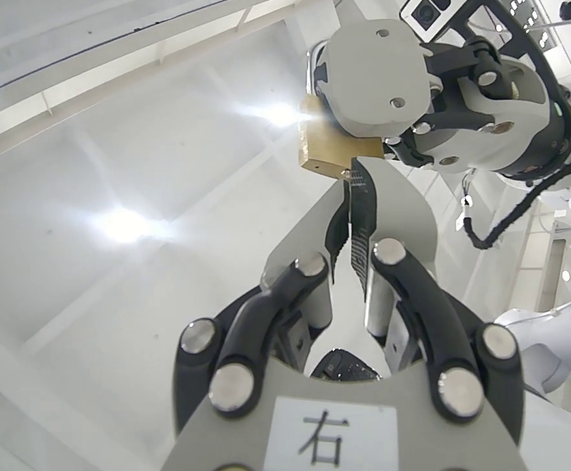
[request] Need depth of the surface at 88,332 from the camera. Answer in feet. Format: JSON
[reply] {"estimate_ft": 9.1}
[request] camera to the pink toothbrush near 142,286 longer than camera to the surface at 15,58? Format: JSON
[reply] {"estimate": null}
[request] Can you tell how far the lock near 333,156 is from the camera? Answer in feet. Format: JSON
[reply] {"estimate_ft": 0.4}
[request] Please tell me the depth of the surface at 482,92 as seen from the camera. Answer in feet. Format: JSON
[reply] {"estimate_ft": 0.4}
